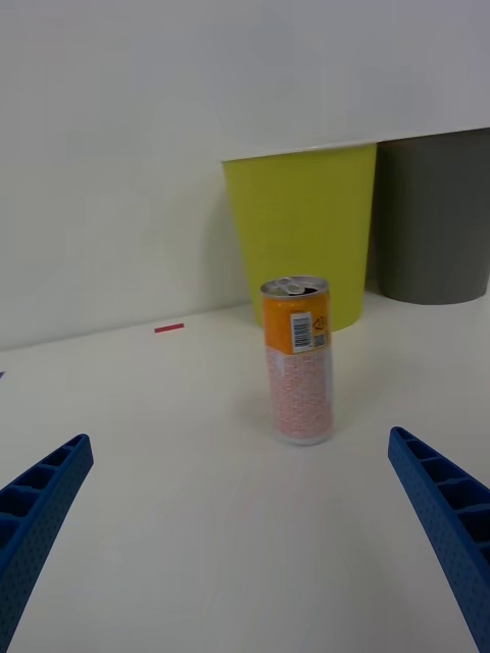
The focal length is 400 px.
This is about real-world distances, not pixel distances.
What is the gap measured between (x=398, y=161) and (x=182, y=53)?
32.2 cm

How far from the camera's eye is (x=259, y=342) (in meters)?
0.539

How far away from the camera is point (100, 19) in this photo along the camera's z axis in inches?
19.65

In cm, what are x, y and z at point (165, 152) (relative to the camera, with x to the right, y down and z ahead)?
(-11.1, -25.2, 57.2)

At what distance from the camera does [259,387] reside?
43.3 centimetres

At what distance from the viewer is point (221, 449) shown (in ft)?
1.129

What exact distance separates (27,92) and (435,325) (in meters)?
0.605

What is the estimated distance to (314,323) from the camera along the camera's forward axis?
11.52 inches

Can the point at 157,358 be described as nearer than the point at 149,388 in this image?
No

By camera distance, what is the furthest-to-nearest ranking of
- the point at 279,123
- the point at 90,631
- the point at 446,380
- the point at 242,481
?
the point at 279,123 > the point at 446,380 > the point at 242,481 > the point at 90,631

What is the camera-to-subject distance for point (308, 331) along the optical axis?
0.293 meters

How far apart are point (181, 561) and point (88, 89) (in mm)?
561

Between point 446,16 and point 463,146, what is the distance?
0.896 feet

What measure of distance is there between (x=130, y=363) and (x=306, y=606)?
1.256 ft

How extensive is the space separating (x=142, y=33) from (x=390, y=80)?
1.203 ft

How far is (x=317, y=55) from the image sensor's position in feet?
1.873

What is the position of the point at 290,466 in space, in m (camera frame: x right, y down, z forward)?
(0.037, 0.108, 0.313)

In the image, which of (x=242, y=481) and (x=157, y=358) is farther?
(x=157, y=358)

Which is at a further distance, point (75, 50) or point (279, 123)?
point (279, 123)

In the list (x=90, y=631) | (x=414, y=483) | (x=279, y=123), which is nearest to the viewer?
(x=414, y=483)

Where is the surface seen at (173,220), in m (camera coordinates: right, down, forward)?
(-0.107, -0.164, 0.609)

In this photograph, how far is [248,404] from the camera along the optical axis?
1.325 feet

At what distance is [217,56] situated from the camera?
54.3 centimetres
